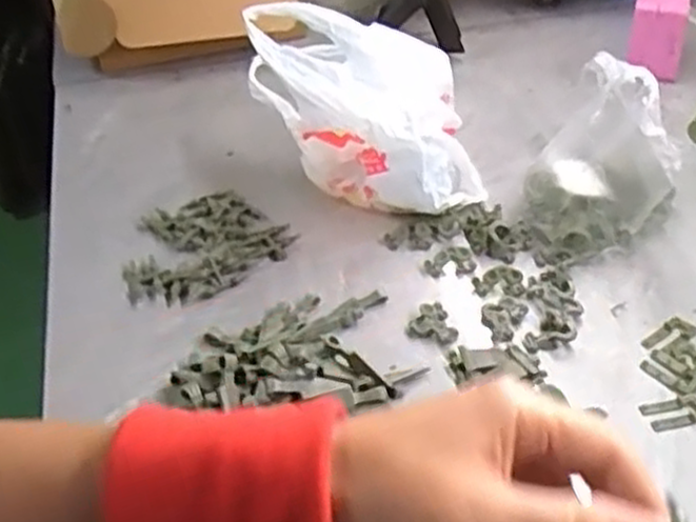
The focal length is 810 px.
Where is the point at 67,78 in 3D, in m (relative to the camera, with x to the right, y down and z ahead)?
(-0.335, -0.220, 0.980)

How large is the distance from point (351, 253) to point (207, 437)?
0.384 metres

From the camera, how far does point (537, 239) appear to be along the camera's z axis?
0.675m

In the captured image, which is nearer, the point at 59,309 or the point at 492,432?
the point at 492,432

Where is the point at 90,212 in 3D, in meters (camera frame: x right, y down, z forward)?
(-0.235, -0.046, 0.754)

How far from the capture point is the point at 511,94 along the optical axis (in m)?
0.921

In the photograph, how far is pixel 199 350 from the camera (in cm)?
59.9

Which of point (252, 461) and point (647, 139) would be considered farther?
point (647, 139)

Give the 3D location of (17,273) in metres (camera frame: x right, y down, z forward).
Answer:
(-0.841, 0.026, 2.131)

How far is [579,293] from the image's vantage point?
636mm

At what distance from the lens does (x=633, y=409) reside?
54.2 cm

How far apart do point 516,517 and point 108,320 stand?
1.419 ft

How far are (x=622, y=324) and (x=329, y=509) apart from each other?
0.369 meters

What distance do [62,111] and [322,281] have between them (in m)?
0.439

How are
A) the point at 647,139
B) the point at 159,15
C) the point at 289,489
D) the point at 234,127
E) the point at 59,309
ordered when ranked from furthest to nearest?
the point at 159,15 → the point at 234,127 → the point at 59,309 → the point at 647,139 → the point at 289,489

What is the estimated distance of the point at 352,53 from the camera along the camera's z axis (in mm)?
671

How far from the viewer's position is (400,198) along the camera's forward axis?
687 millimetres

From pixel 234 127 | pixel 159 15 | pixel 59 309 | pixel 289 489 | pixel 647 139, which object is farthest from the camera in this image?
pixel 159 15

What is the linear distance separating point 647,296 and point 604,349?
7.4cm

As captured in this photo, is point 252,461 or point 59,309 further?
point 59,309

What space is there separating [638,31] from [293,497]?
2.398ft

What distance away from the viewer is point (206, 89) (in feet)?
3.129

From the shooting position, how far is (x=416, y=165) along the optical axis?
647 mm
